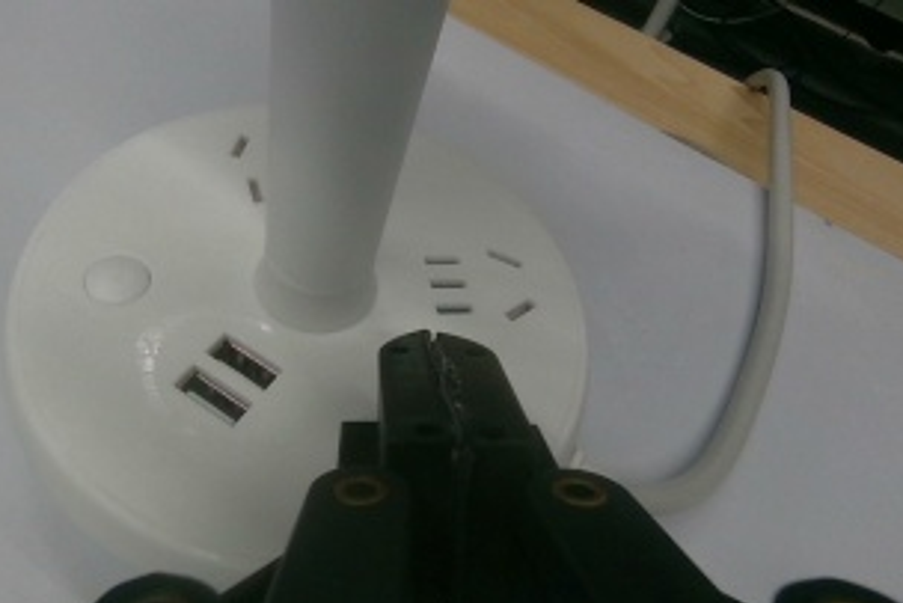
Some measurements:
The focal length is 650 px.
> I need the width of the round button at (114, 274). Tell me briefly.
It measures about 12 mm.
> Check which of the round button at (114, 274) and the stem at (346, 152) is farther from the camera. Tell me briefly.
My answer is the round button.
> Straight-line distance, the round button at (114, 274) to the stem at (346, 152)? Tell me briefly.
They're about 62 mm apart.
